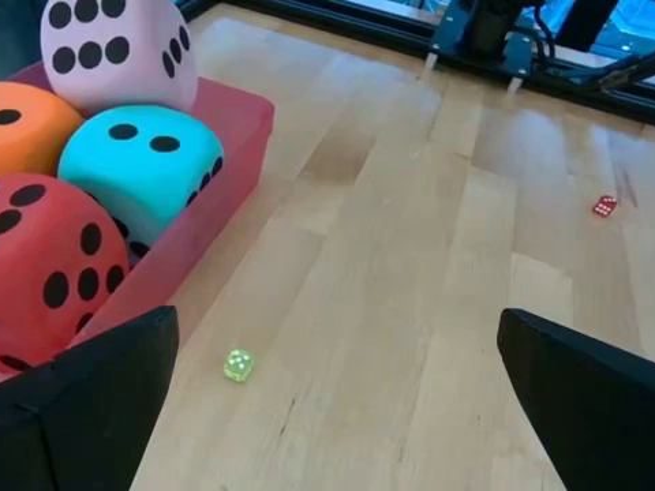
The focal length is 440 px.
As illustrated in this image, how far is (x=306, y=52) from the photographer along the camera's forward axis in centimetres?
52.9

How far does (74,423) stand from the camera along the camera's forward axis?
0.06m

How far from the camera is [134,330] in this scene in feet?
0.28

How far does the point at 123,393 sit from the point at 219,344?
7.65 inches

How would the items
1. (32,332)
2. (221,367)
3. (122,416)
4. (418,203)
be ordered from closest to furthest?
(122,416)
(32,332)
(221,367)
(418,203)

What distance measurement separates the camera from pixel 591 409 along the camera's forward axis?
0.264 feet

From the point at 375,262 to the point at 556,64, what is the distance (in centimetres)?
39.1

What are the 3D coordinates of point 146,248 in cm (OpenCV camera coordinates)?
(-10.6, 0.2, 25.0)

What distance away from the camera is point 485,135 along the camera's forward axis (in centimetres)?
46.5

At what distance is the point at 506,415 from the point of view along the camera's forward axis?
0.27 m

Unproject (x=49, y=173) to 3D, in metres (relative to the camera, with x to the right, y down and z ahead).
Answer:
(-0.166, -0.043, 0.251)

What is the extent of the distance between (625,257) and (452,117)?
0.682 ft

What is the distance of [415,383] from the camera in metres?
0.27

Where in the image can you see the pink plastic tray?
(219, 131)

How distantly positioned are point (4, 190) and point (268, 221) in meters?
0.18

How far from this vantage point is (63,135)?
25.2cm

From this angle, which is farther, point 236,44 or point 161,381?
point 236,44

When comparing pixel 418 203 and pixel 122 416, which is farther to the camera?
pixel 418 203
